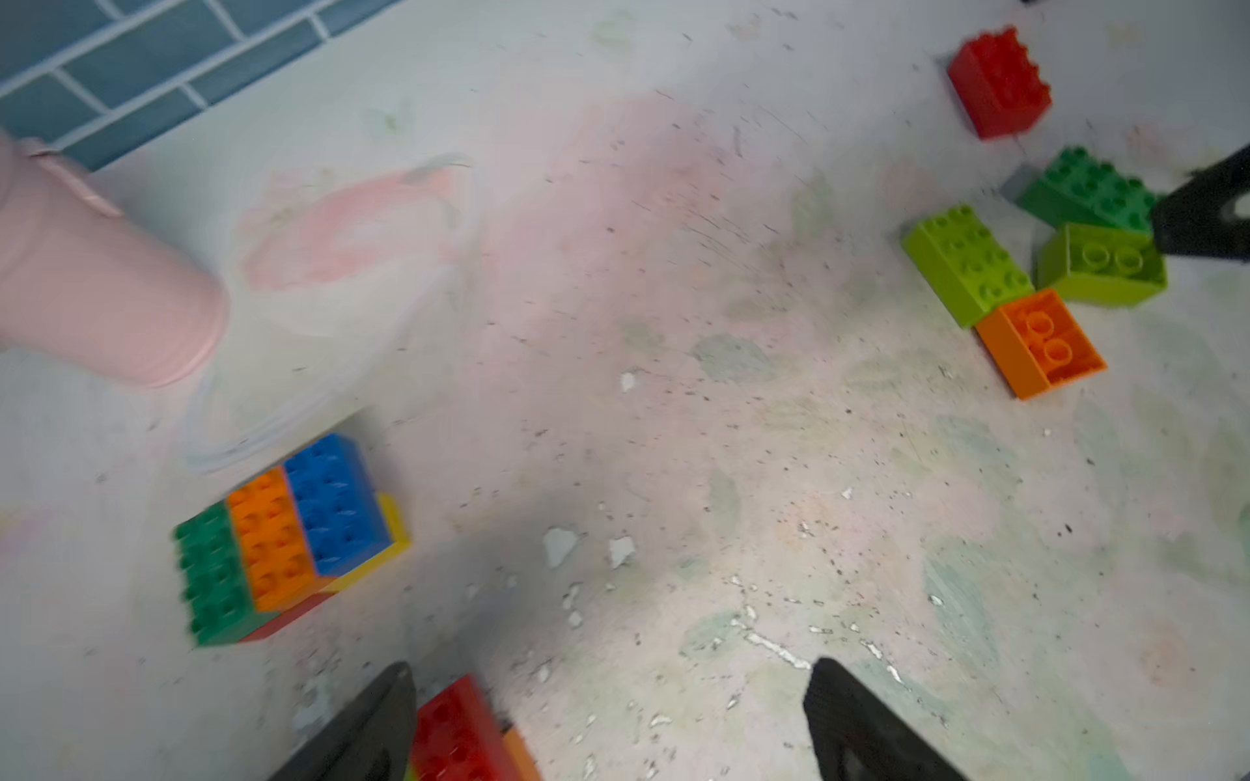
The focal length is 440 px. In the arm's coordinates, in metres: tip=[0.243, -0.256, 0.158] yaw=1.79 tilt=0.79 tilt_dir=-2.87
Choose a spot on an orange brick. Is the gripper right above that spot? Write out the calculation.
Orange brick: pixel (1043, 353)
Going straight down, the gripper lands at: (627, 611)
Gap right in the image: about 0.220 m
Gap up in the image: about 0.120 m
Image right, in the arm's axes = (cos(yaw), sin(yaw)) = (cos(1.79), sin(1.79)) = (-0.217, 0.976)
Image up, in the arm's axes = (-sin(yaw), cos(yaw)) = (-0.976, -0.217)
Move = gap right * image right + gap up * image up = 0.220 * (-0.217, 0.976) + 0.120 * (-0.976, -0.217) = (-0.165, 0.189) m
New position = tip + move = (0.243, -0.256) + (-0.165, 0.189) = (0.078, -0.067) m
Distance to move = sqrt((-0.165)^2 + 0.189^2) = 0.251 m
Lined up (within 0.02 m)? 0.251 >= 0.02, so no
